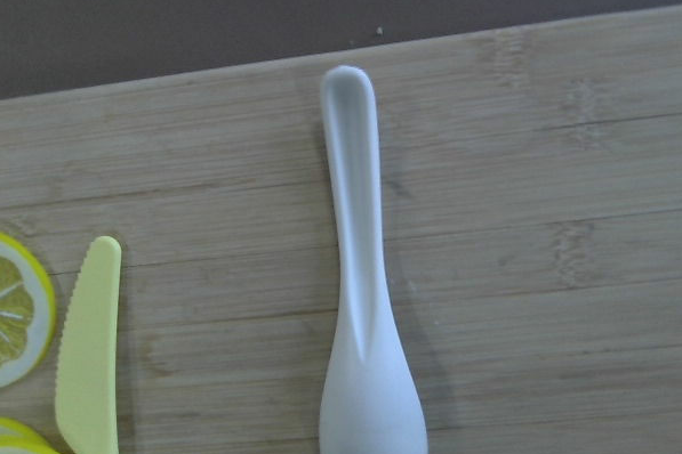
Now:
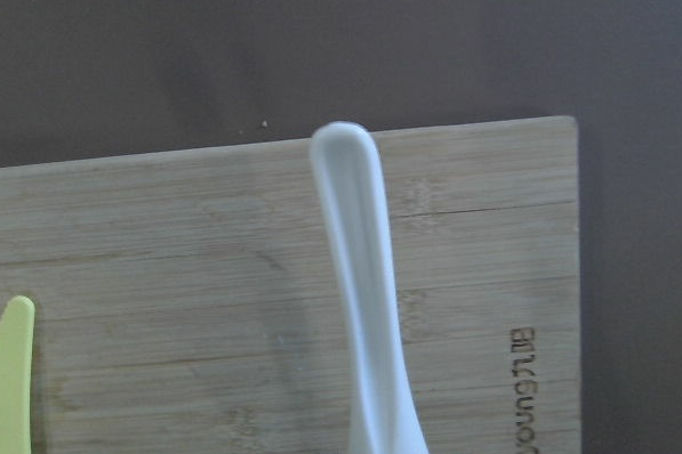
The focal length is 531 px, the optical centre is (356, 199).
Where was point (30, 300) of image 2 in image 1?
[116, 241]
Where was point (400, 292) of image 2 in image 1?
[561, 224]
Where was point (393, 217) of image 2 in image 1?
[550, 127]
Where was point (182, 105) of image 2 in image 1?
[286, 14]
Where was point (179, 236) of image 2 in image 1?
[288, 160]
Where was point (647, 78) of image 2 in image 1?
out of view
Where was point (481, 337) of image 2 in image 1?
[667, 279]
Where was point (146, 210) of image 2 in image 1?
[250, 130]
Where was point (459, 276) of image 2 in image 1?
[637, 201]
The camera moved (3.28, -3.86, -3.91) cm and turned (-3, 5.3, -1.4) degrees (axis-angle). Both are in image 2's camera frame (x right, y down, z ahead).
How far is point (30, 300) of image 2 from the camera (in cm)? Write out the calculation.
Same point in image 1: (116, 241)
Lens distortion: small
With the camera's turn undone = (116, 241) rotated by (3, -5.3, 1.4) degrees = (54, 208)
Shift in y = 208 − 300 = -92 px
Pixels from centre = 208 − 199 = 9 px
Depth = (focal length × move down − pixels from centre × move ahead) / shift = (531 × (-3.86) − 9 × (-3.91)) / (-92) = (-2049.66 − (-35.19)) / (-92) = -2014.47 / (-92) = 21.9 cm
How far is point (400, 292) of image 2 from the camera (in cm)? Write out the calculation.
Same point in image 1: (561, 224)
Lens distortion: small
With the camera's turn undone = (561, 224) rotated by (3, -5.3, 1.4) degrees = (506, 200)
Shift in x = 506 − 400 = 106 px
Pixels from centre = 506 − 356 = 150 px
Depth = (focal length × move right − pixels from centre × move ahead) / shift = (531 × 3.28 − 150 × (-3.91)) / 106 = (1741.68 − (-586.5)) / 106 = 2328.18 / 106 = 22.0 cm
